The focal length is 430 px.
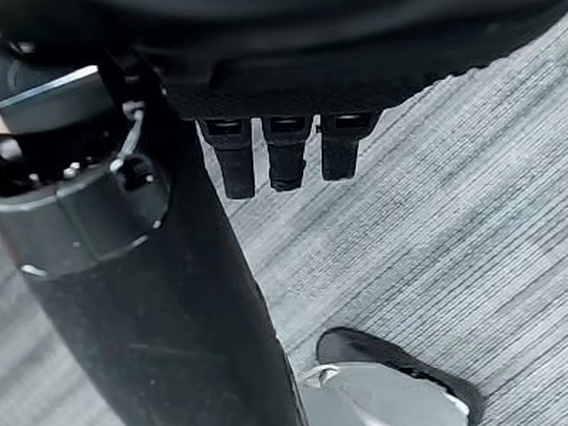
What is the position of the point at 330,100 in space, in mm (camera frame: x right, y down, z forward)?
(8, -20, 80)

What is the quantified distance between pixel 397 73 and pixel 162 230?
4.5 centimetres

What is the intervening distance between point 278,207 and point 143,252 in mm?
543

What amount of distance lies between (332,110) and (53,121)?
5.0 centimetres

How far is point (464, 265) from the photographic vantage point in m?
0.540

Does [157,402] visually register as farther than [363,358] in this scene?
No

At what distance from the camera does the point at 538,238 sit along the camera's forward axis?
52.5 centimetres

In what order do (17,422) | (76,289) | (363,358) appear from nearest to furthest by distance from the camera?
(76,289) < (363,358) < (17,422)

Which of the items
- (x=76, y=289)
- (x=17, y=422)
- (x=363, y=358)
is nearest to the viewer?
(x=76, y=289)

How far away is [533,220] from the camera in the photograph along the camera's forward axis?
1.737 ft

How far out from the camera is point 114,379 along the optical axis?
0.071 meters

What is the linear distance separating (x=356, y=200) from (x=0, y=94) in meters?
0.539

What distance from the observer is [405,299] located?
0.552m

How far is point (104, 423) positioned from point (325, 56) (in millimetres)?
707

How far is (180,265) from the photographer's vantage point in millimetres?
68

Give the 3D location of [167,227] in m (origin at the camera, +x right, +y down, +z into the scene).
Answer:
(-0.018, 0.002, 0.066)

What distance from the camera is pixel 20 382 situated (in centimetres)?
66.3

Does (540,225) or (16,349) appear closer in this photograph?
(540,225)

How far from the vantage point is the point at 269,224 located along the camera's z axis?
1.988 feet

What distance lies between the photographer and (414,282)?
552mm

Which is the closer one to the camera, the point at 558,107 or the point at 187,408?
the point at 187,408

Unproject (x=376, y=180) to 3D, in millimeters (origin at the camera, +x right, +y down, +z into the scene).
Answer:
(118, -43, 580)
